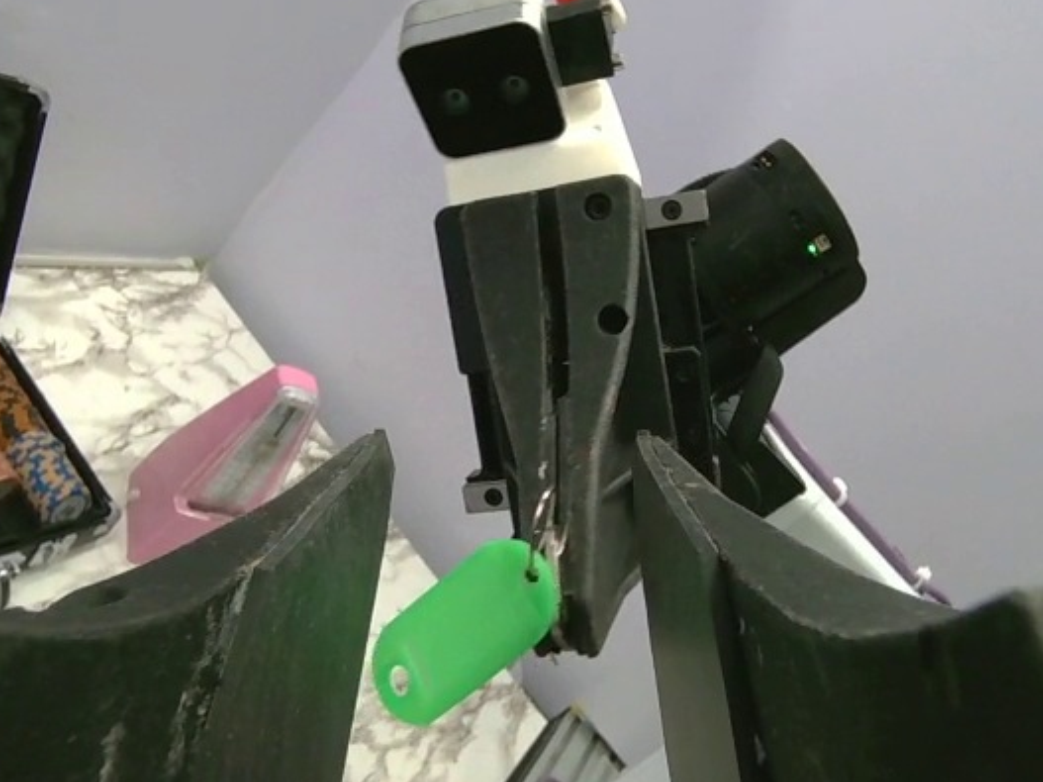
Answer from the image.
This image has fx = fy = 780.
open gripper how much for the green tag? -> roughly 2.1 centimeters
Give an estimate of the overall length of the green tag. -> roughly 4.4 centimeters
